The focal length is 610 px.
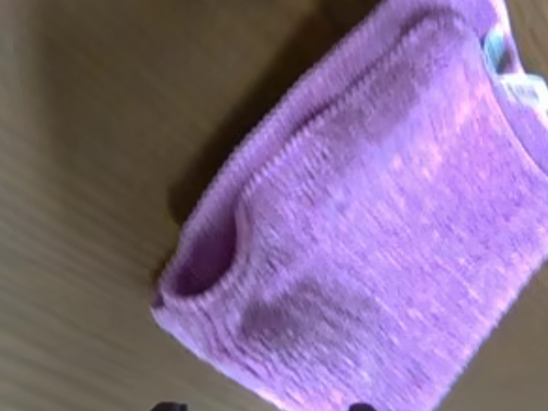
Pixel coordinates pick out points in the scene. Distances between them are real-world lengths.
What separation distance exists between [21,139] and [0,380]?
0.079m

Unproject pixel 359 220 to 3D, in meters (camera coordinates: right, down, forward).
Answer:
(0.030, 0.005, 0.218)

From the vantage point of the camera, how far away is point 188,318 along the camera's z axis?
0.558 ft

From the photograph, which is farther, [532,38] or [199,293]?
[532,38]

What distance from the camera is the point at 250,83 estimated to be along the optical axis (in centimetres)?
20.4

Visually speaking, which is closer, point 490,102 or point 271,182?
point 271,182

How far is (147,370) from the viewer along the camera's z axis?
0.718 feet

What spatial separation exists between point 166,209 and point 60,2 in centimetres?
7.1

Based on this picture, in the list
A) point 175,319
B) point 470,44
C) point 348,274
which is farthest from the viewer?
point 348,274

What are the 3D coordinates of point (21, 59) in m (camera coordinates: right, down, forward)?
(-0.069, -0.040, 0.166)

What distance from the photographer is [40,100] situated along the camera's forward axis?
0.563 ft

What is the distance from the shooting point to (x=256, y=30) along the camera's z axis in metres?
0.200

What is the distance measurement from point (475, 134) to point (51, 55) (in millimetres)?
152

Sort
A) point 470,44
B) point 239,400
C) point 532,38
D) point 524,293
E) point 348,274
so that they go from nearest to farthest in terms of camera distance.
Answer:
1. point 470,44
2. point 348,274
3. point 239,400
4. point 532,38
5. point 524,293

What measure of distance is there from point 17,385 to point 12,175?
7.1 cm

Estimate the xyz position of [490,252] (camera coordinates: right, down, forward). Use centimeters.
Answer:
(8.9, 1.9, 25.3)

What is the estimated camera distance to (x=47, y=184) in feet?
0.591

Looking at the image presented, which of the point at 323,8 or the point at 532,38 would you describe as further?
the point at 532,38

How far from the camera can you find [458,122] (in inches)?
8.75

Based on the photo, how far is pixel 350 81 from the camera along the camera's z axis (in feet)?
0.630

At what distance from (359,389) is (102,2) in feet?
0.517

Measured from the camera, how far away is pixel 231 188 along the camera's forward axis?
0.614 ft

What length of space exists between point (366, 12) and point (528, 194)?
10.1 centimetres
